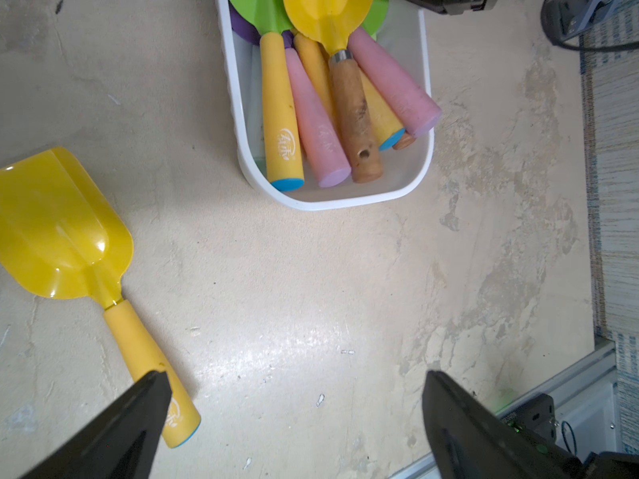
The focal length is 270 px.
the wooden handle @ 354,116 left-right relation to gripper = right
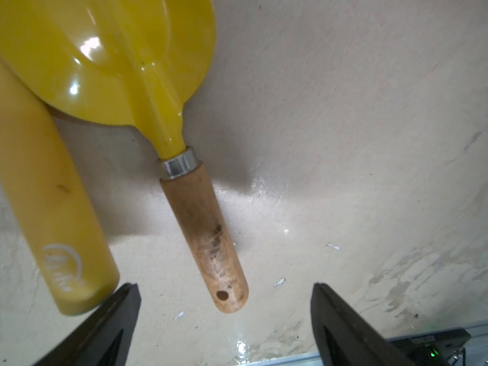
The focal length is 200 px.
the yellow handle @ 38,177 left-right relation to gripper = left
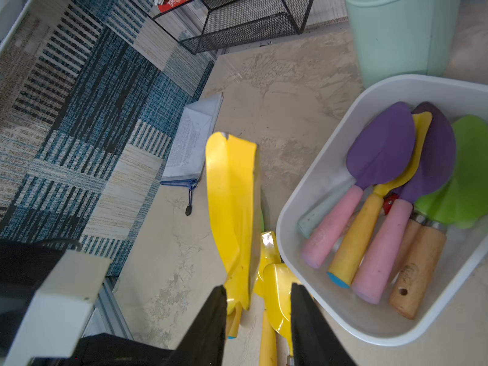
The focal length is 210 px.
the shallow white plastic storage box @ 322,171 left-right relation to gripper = right
